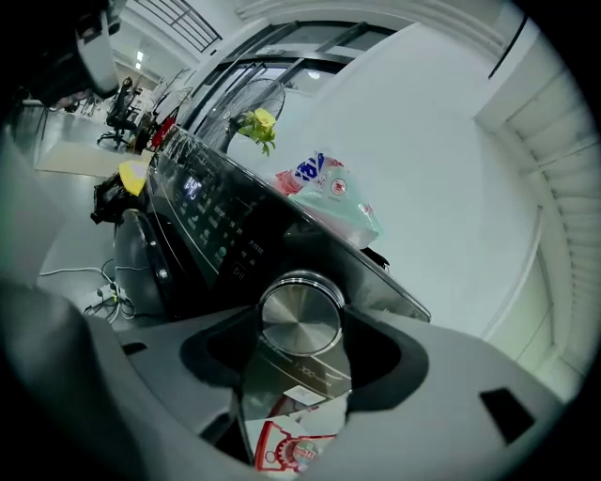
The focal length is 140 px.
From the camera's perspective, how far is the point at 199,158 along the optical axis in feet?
0.468

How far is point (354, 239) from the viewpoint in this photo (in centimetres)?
24.0

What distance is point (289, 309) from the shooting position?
91mm

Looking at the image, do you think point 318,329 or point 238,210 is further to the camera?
point 238,210

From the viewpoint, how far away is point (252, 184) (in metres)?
0.120

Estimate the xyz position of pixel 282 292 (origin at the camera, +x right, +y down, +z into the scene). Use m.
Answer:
(-0.012, 0.037, 0.092)

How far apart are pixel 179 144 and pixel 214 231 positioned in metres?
0.190

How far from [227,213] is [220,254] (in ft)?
0.126

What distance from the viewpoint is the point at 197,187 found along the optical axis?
13.7 centimetres

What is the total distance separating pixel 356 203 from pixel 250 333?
7.92 inches

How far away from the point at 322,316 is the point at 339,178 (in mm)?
178

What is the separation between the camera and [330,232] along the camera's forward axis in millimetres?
106

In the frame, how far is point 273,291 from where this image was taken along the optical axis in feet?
0.307

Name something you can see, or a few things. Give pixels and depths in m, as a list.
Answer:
- round brushed-metal dial [300,318]: 0.090 m

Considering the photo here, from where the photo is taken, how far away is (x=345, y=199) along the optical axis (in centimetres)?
19.6

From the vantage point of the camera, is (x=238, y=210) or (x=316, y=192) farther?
(x=316, y=192)

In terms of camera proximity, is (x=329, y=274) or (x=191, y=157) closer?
(x=329, y=274)

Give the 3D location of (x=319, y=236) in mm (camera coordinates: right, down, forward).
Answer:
(15, -2, 107)
